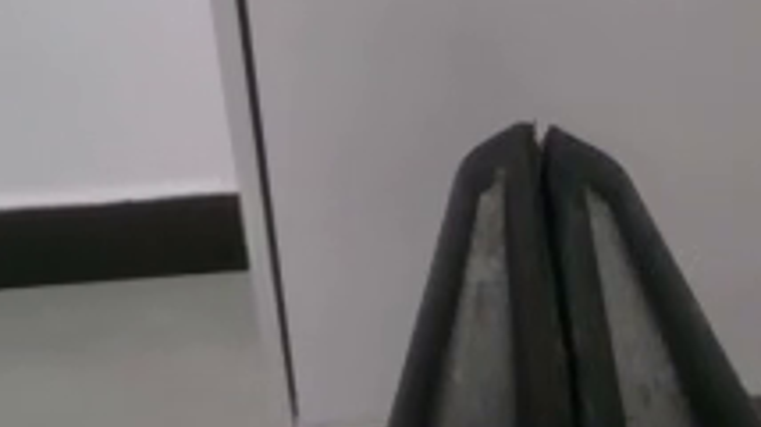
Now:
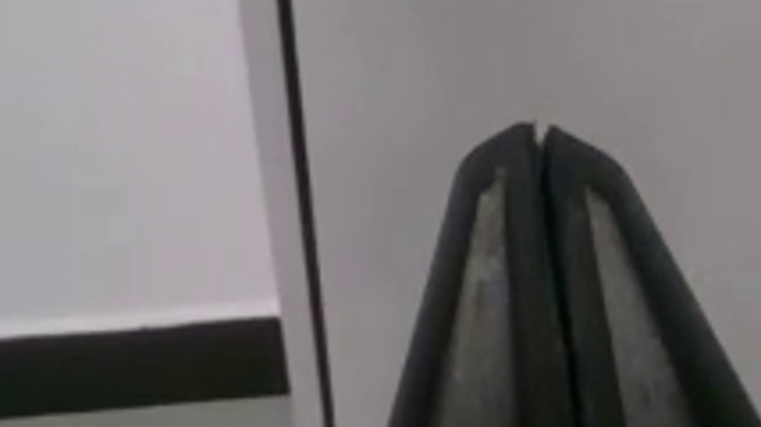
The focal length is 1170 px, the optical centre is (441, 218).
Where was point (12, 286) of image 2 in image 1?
[4, 160]
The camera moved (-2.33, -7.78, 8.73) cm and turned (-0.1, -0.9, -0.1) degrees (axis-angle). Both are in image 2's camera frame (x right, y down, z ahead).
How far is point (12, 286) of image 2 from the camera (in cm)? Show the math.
Same point in image 1: (4, 160)
Lens distortion: small
Corrected for the turn = (4, 160) rotated by (0.1, 0.9, 0.1) degrees = (25, 158)
Disparity in y = 158 − 286 = -128 px
Pixels from centre = 158 − 218 = -60 px
Depth = (focal length × move down − pixels from centre × move ahead) / disparity = (1170 × (-7.78) − (-60) × 8.73) / (-128) = (-9102.6 − (-523.8)) / (-128) = -8578.8 / (-128) = 67.0 cm
